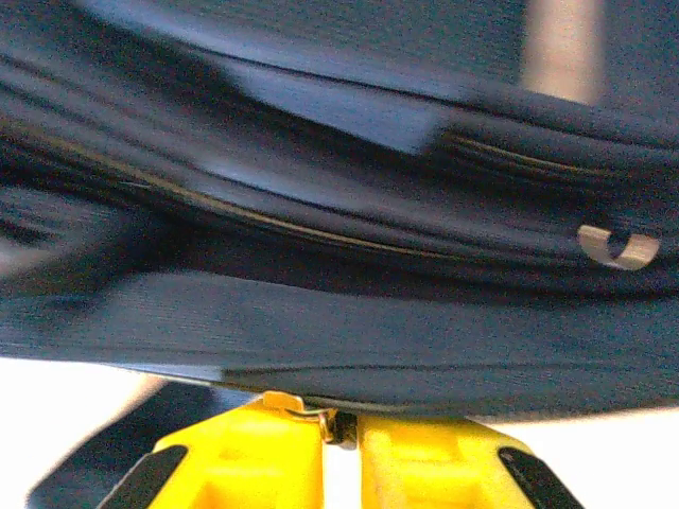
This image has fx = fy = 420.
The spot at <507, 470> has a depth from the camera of 2 in.
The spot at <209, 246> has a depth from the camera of 5 in.
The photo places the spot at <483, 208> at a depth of 4 in.
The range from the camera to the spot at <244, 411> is 3 in.
